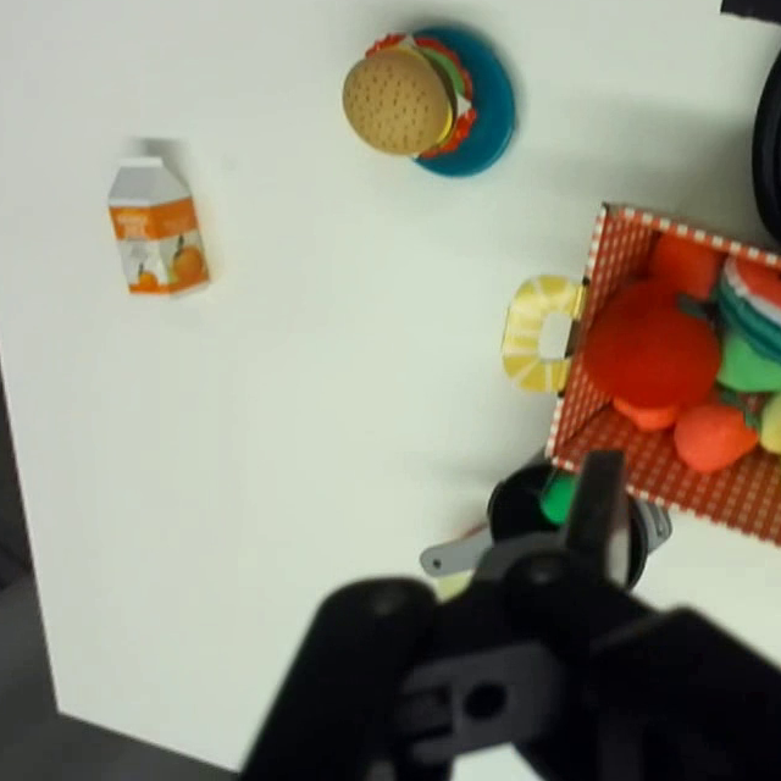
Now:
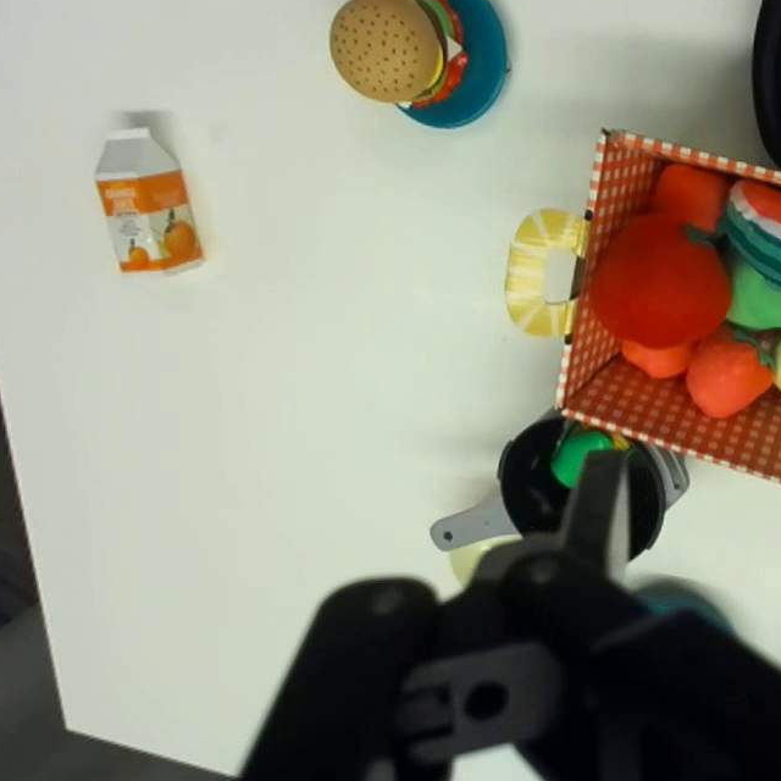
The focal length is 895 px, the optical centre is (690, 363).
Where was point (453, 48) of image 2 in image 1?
[462, 105]
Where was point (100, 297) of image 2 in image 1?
[108, 314]
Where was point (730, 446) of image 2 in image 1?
[712, 501]
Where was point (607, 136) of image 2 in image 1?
[607, 209]
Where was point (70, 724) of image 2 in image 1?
[62, 706]
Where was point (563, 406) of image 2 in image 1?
[553, 455]
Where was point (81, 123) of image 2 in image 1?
[96, 146]
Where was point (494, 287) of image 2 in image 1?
[492, 332]
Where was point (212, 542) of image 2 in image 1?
[207, 550]
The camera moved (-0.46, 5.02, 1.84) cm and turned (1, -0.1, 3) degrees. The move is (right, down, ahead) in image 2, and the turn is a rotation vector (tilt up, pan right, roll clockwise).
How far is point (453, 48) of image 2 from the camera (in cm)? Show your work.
In image 1: (462, 105)
Lens distortion: small
Corrected for the turn = (462, 105) rotated by (-1, 0.1, -3) degrees = (452, 134)
Disparity in y = 134 − 48 = 86 px
Pixels from centre = 134 − 363 = -229 px
Depth = (focal length × move down − pixels from centre × move ahead) ÷ disparity = (895 × 5.02 − (-229) × 1.84) ÷ 86 = (4492.9 − (-421.36)) ÷ 86 = 4914.26 ÷ 86 = 57.1 cm
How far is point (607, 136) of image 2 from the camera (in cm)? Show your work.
In image 1: (607, 209)
Lens distortion: small
Corrected for the turn = (607, 209) rotated by (-1, 0.1, -3) degrees = (601, 230)
Disparity in y = 230 − 136 = 94 px
Pixels from centre = 230 − 363 = -133 px
Depth = (focal length × move down − pixels from centre × move ahead) ÷ disparity = (895 × 5.02 − (-133) × 1.84) ÷ 94 = (4492.9 − (-244.72)) ÷ 94 = 4737.62 ÷ 94 = 50.4 cm
